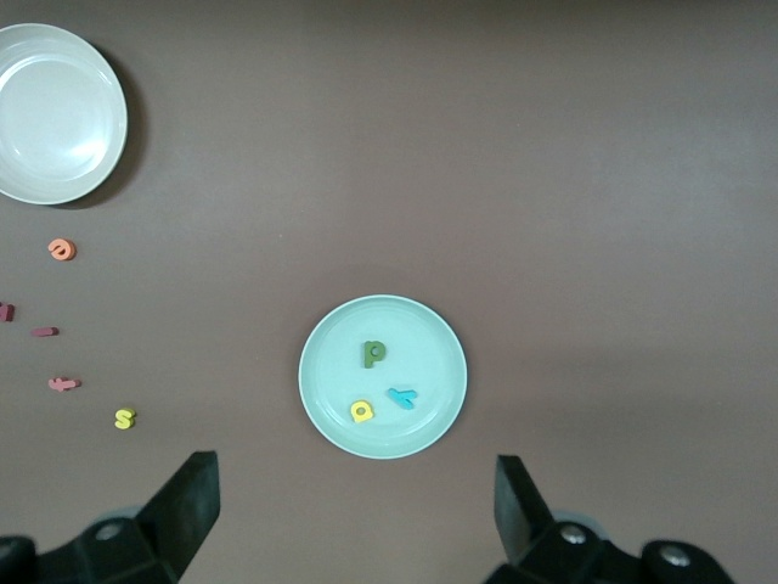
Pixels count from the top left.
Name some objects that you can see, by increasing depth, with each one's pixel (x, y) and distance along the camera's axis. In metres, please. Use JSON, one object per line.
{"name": "white plate", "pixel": [63, 119], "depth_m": 0.557}
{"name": "turquoise plate", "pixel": [381, 376], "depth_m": 0.574}

